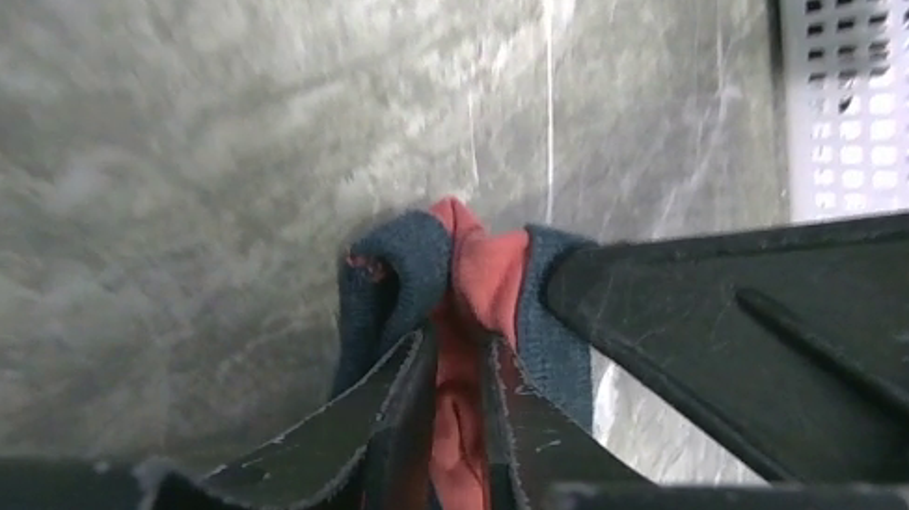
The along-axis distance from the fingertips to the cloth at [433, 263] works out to 1.4 cm.
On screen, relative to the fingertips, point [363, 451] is lower.
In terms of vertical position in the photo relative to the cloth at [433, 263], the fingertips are further down.
